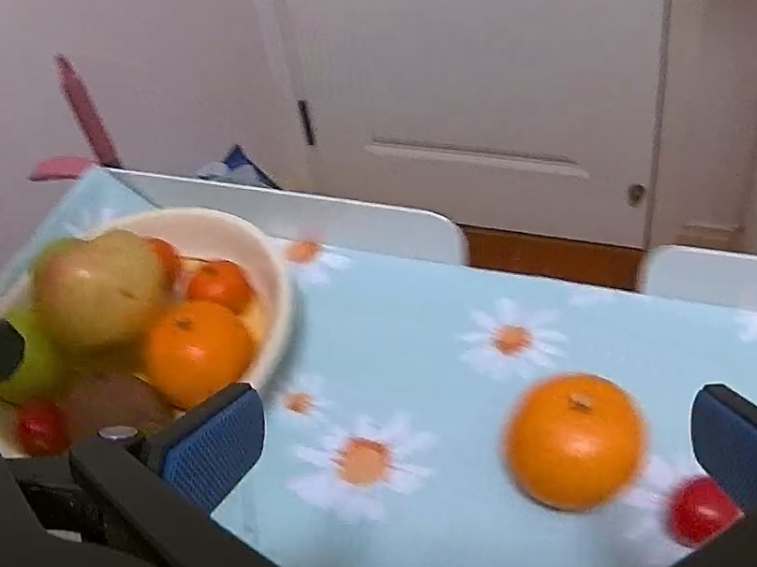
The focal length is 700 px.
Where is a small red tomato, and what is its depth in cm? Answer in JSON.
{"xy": [42, 426], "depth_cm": 29.1}
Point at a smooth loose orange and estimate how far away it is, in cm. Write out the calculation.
Pixel: (576, 440)
Edge pixels: (502, 442), (646, 442)
Apparent size = 646 − 502 = 144 px
Physical size ≈ 6.0 cm
Depth = focal length × physical size / apparent size = 700 × 6.0 / 144 = 29.2 cm
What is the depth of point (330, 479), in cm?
30.5
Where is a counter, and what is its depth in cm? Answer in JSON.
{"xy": [426, 326], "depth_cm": 37.5}
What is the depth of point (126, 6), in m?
0.999
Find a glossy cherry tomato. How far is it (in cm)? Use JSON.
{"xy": [703, 513], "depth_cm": 25.7}
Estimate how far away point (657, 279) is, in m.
0.370
